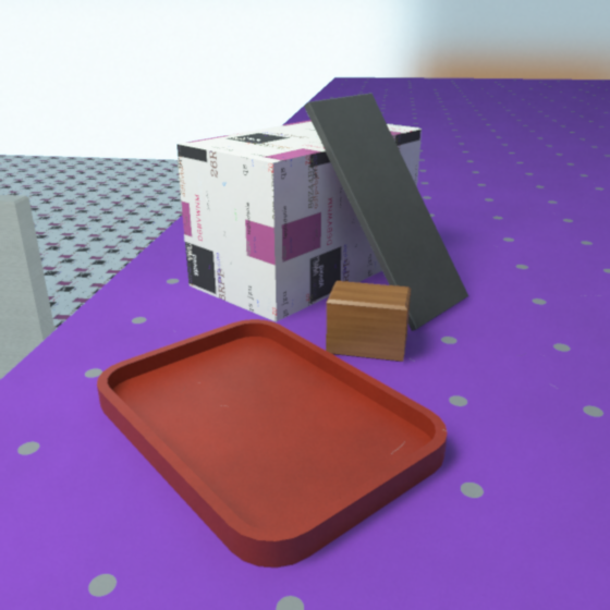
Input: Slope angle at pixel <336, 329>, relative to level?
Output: 90°
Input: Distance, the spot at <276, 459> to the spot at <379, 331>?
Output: 9 cm
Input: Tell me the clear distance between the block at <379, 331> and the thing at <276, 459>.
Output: 1 cm
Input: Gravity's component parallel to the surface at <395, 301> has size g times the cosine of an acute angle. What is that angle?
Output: 88°
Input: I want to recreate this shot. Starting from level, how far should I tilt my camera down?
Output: 25°
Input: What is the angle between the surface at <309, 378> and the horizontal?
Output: 0°
